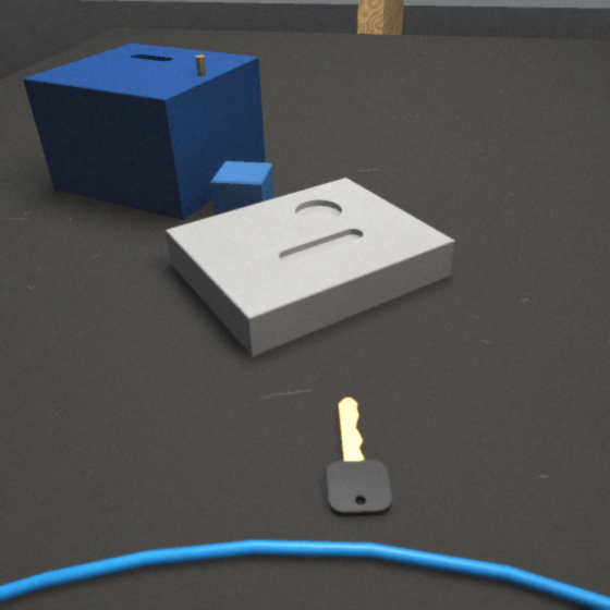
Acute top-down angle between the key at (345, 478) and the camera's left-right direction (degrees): 88°
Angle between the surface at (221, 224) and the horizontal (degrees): 0°
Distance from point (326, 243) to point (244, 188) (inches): 2.8 inches
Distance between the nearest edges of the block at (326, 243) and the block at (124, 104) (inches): 1.8 inches
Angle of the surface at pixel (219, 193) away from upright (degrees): 0°
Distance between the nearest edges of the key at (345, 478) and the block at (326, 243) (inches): 1.9 inches
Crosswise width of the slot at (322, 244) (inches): 0.5 inches
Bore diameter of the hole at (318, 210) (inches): 1.1 inches
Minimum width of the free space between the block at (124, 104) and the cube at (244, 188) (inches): 0.6 inches
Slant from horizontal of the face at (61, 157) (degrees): 90°
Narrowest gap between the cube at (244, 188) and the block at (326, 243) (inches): 0.2 inches
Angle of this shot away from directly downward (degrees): 54°
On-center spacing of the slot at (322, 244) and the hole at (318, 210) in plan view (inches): 1.6 inches
